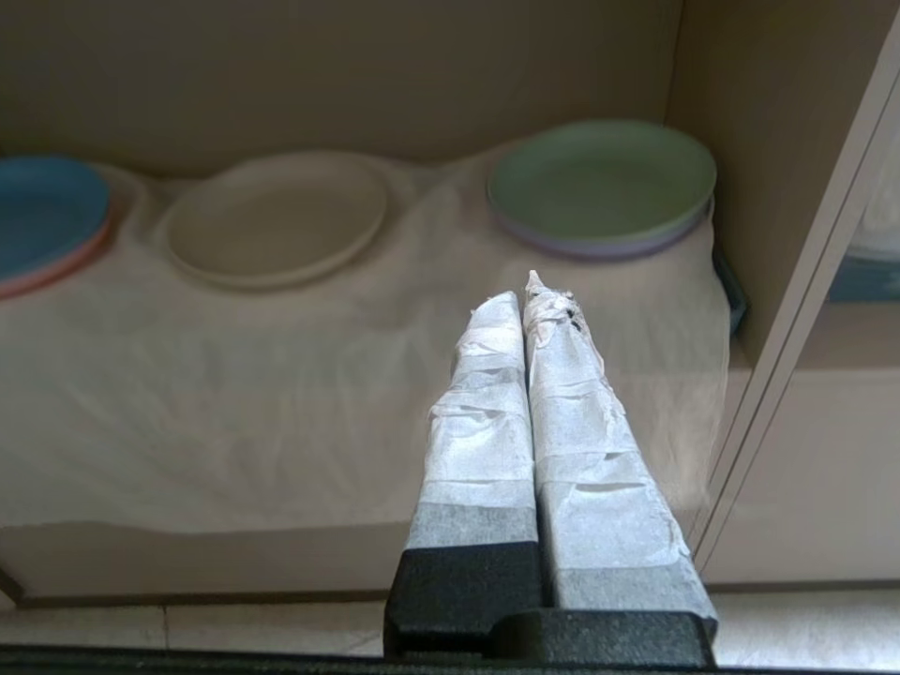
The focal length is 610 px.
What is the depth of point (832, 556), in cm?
69.0
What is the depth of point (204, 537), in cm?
64.9
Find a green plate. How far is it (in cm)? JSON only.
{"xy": [601, 188], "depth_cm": 55.3}
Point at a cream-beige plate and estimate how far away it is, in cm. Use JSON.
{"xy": [271, 223], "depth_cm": 55.8}
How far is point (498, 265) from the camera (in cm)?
49.2
